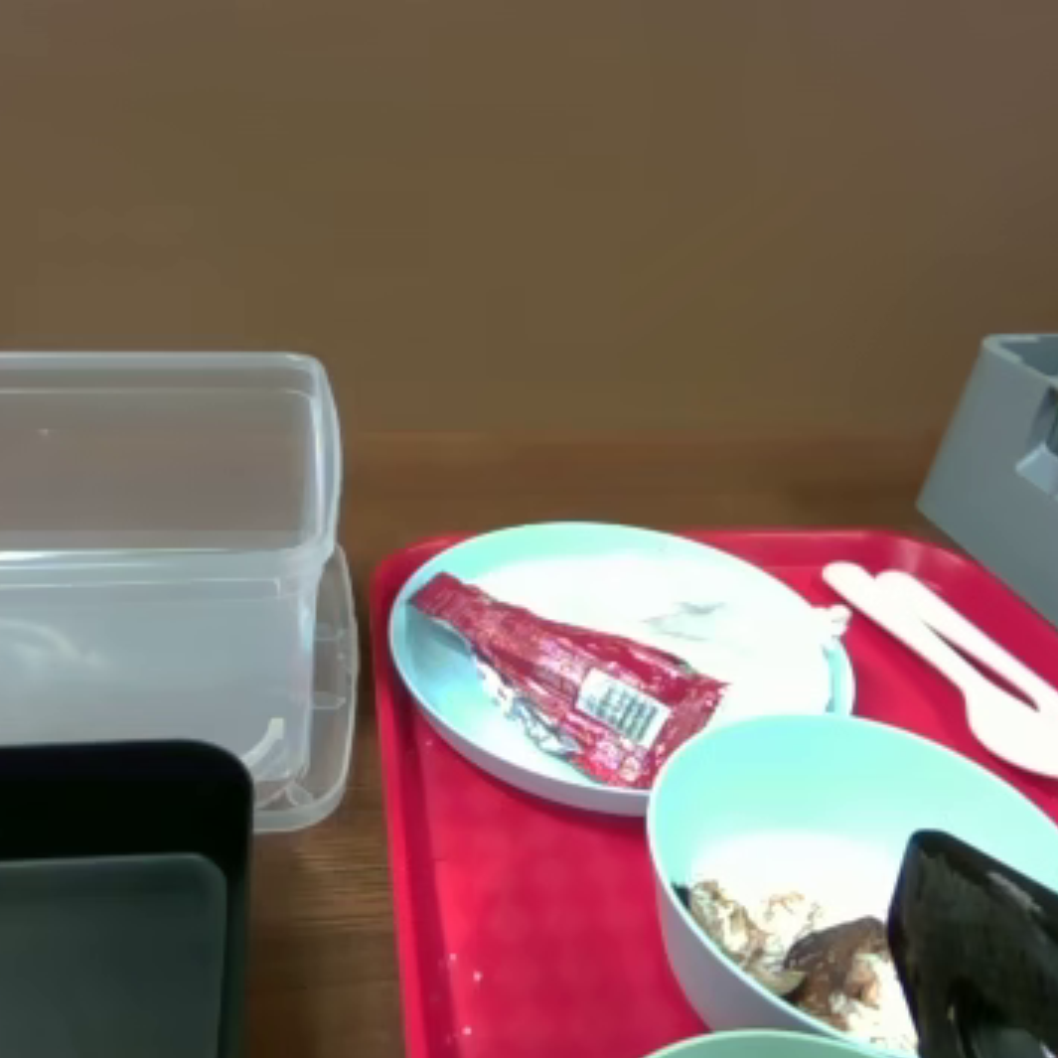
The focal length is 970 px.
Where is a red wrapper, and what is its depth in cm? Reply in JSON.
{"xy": [618, 701], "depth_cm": 34.9}
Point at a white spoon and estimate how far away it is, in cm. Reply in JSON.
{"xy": [1035, 743], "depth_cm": 36.2}
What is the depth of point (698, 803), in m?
0.302
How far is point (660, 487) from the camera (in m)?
0.569
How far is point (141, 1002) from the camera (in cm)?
26.8
